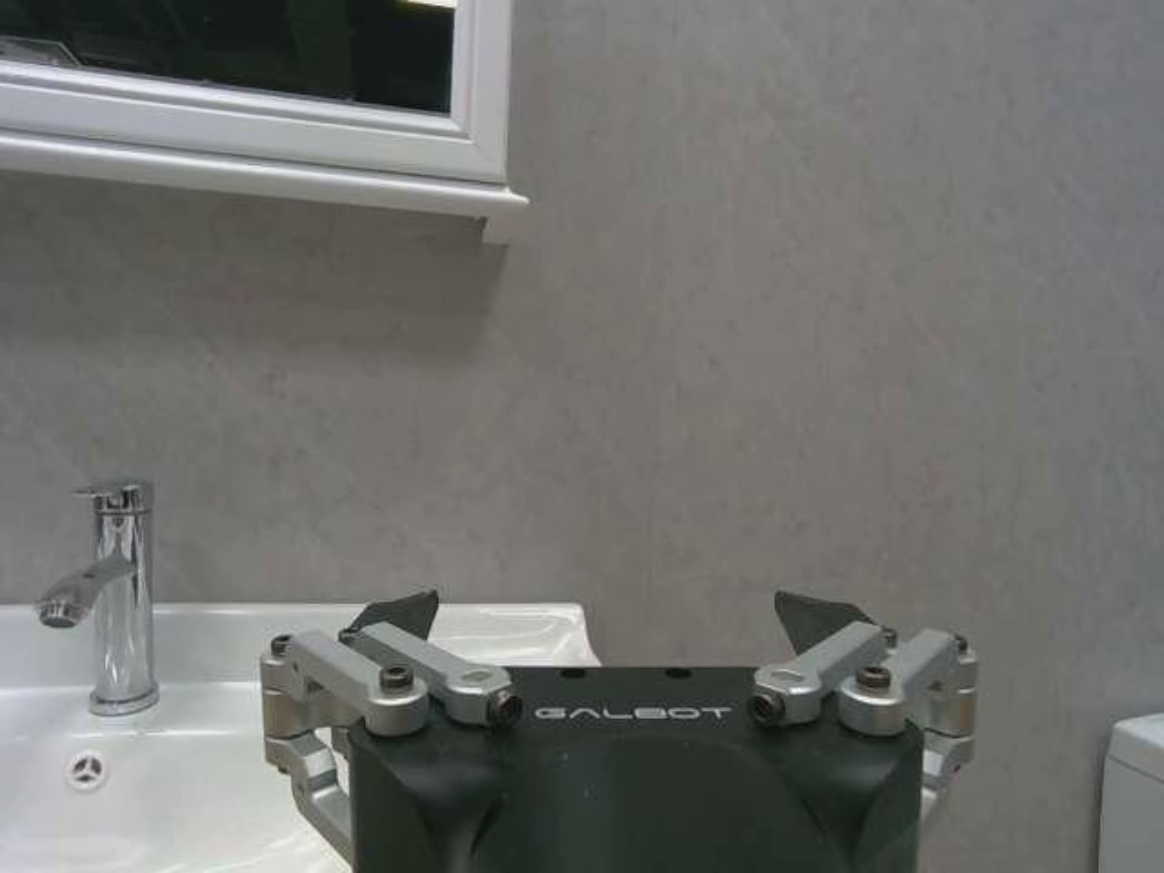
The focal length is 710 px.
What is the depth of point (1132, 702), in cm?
89.7
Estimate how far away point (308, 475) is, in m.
0.690
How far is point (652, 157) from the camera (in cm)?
75.5
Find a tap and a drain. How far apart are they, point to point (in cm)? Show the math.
Tap: pixel (111, 590), depth ≈ 57.6 cm
Drain: pixel (86, 772), depth ≈ 53.9 cm
Gap across the image ≈ 13.2 cm
Depth gap = 57.6 - 53.9 = 3.7 cm
Straight-line distance = sqrt(gap across the image^2 + depth gap^2) = sqrt(13.2^2 + 3.7^2) = 13.7 cm
